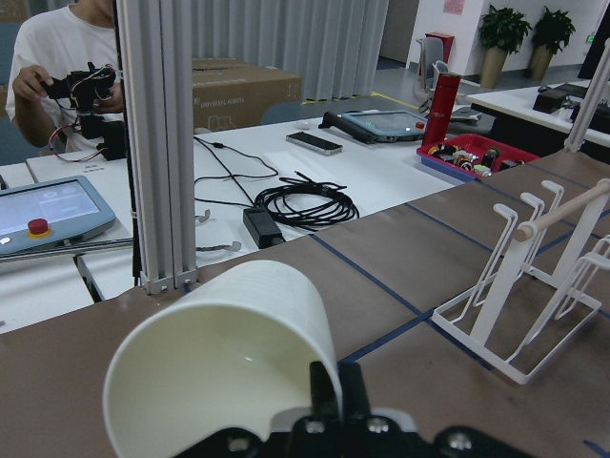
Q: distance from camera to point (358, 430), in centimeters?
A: ~11 cm
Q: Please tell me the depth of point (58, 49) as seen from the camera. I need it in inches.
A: ~52 in
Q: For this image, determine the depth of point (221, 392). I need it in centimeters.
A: ~21 cm
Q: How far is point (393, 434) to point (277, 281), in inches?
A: ~4 in
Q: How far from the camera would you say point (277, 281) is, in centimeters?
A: ~19 cm
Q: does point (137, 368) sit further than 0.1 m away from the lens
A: yes
